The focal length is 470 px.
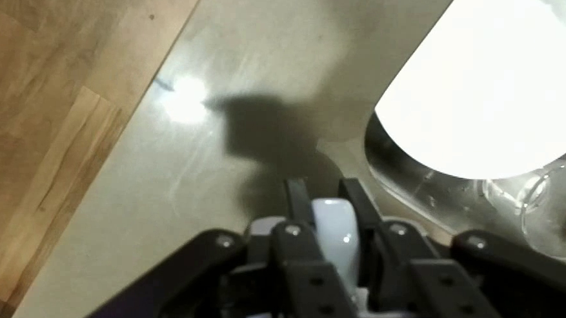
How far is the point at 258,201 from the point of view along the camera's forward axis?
236mm

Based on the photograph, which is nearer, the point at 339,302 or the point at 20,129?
the point at 339,302

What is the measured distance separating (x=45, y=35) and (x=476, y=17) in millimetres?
1025

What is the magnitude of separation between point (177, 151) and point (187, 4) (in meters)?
0.930

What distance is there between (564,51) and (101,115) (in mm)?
1012

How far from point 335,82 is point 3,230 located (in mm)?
1260

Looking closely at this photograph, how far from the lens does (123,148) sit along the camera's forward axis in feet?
0.738

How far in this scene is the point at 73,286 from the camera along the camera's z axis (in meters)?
0.244

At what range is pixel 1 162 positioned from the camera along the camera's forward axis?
1146mm

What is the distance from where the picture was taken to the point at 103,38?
3.549ft

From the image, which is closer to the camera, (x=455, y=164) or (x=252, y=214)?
(x=252, y=214)

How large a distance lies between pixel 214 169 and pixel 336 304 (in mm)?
149

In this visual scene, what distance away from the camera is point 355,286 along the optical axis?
142 mm

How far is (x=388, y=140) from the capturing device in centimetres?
36.1

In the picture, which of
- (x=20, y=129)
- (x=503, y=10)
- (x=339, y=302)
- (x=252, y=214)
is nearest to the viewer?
(x=339, y=302)

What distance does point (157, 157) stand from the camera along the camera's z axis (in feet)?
0.746

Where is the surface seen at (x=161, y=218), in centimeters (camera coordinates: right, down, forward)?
(-6.2, 3.1, 23.6)

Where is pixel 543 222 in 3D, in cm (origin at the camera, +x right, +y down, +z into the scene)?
(21.0, 5.2, 40.6)

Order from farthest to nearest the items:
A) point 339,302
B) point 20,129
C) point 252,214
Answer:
point 20,129
point 252,214
point 339,302

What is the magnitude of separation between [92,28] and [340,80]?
100.9 cm

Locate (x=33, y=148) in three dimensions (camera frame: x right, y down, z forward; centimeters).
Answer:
(-62.7, -2.8, 114.1)

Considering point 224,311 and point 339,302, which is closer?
point 339,302

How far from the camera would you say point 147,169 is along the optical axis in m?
0.228
